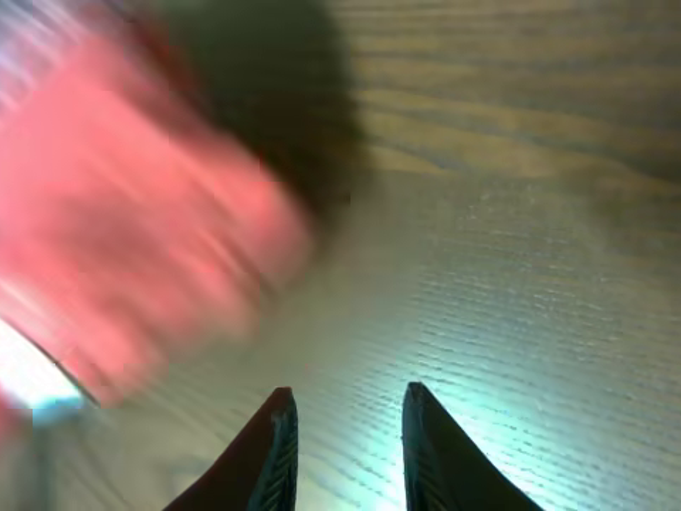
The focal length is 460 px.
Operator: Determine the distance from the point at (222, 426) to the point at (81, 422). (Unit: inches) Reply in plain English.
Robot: The point at (222, 426) and the point at (81, 422) are 6.0 in apart.
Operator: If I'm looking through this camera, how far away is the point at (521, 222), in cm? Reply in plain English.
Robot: The camera sees the point at (521, 222) at a depth of 20.4 cm.
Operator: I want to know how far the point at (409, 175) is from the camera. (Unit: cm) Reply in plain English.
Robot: The range from the camera to the point at (409, 175) is 23.2 cm.
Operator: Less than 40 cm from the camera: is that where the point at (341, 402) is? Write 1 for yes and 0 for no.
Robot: 1
